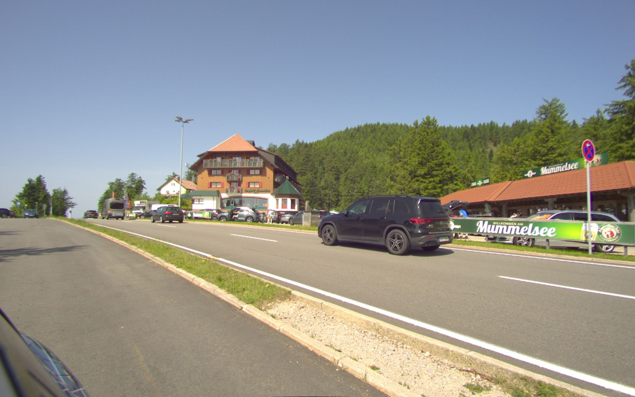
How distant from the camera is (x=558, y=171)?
3488cm

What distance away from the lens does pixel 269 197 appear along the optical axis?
75198mm

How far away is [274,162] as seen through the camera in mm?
76586

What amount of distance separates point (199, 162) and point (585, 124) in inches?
3219

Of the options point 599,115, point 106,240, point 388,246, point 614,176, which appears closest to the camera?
point 388,246

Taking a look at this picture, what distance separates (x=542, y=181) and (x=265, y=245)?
34.6m

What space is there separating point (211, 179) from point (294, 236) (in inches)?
2598

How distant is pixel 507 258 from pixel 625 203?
79.8 feet

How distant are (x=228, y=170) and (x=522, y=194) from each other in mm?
59876

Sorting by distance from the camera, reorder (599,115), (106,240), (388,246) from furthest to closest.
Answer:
(599,115), (106,240), (388,246)

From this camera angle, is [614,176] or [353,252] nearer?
[353,252]

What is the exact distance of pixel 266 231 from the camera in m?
18.3

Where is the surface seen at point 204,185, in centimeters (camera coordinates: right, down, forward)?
(-2528, -278, 7694)

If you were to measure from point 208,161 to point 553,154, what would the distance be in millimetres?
69099

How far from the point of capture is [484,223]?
446 inches

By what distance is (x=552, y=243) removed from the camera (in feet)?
37.3

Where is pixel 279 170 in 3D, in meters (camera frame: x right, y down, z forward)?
(-7.46, -5.93, 75.78)

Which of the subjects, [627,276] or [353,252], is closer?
[627,276]

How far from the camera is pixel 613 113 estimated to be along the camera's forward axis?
5294cm

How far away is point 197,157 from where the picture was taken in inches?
3092

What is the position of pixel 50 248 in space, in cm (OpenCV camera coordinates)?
(-862, 165, 1086)

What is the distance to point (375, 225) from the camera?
32.0 feet

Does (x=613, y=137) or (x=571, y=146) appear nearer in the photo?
(x=613, y=137)
